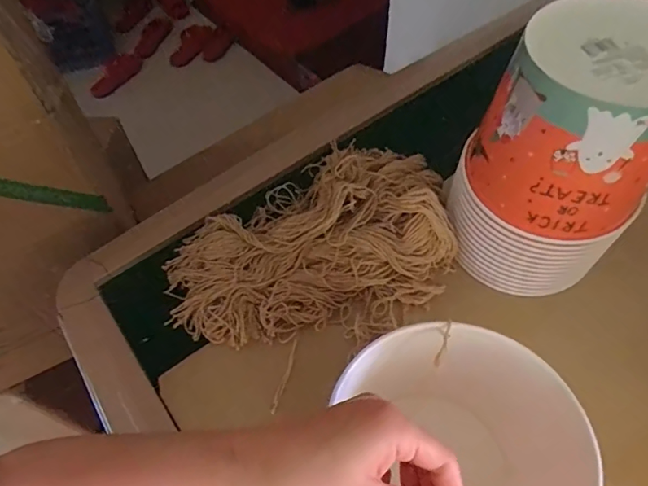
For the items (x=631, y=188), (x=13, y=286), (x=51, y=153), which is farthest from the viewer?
(x=13, y=286)

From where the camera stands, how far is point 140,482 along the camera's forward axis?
259 millimetres

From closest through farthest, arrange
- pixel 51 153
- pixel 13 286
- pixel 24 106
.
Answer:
pixel 24 106 → pixel 51 153 → pixel 13 286

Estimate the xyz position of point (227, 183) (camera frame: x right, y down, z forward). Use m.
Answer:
(-0.122, -0.075, 0.600)

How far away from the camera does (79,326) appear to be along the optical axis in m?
0.52

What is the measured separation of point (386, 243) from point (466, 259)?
0.313 ft

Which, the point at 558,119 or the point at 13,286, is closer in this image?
the point at 558,119

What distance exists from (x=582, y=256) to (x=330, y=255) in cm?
24.8

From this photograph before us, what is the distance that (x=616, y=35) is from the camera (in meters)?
0.37

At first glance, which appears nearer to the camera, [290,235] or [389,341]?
[389,341]

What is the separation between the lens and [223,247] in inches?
19.35

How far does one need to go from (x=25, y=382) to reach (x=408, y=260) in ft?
2.30

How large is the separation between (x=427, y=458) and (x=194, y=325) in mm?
311

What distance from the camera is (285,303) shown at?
1.553ft

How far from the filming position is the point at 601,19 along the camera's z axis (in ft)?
1.22

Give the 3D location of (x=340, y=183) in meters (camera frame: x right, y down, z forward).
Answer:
(0.018, -0.063, 0.515)

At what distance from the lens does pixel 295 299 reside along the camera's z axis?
47.9 centimetres

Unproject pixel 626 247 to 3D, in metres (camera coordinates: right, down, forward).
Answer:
(0.330, 0.005, 0.531)

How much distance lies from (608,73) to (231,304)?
0.37 m

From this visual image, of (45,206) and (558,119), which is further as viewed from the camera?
(45,206)

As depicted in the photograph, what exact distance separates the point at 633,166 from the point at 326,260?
26.6 centimetres

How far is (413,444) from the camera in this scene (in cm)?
24.1

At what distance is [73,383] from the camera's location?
808mm
